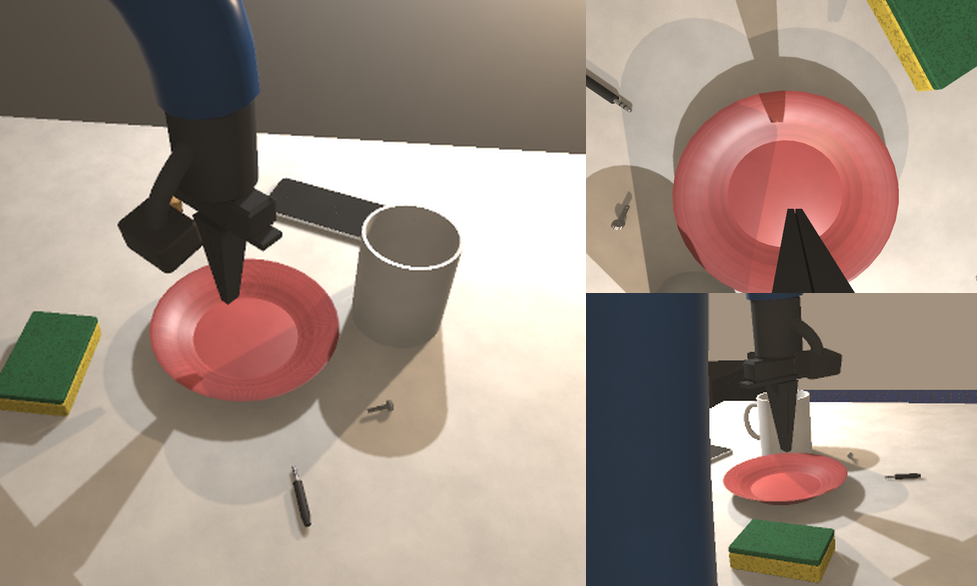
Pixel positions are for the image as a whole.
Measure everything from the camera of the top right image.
measured fingertip distance to the sponge near (x=930, y=38) (m)	0.14
L/R offset from the jaws to the plate (m)	left by 0.01
the plate offset from the gripper tips along pointing direction (m)	0.06
